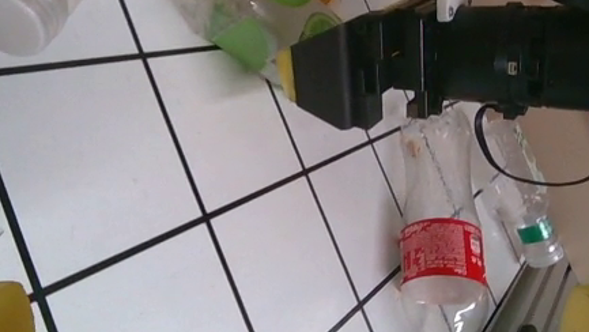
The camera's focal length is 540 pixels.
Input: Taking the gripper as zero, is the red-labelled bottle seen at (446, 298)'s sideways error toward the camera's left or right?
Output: right
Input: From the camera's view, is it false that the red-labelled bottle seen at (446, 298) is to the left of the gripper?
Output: yes
